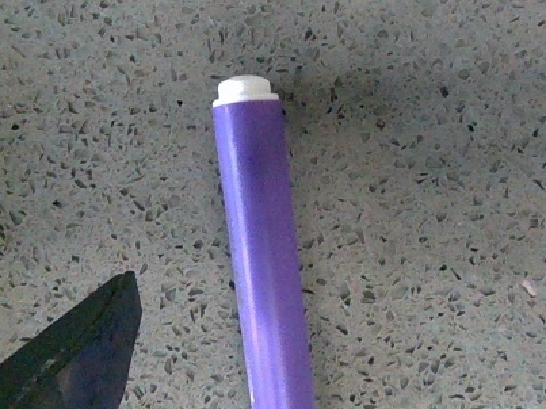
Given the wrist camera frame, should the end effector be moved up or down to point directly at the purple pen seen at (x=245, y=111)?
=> up
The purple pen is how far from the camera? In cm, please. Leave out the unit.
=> 12.1
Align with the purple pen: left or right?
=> left
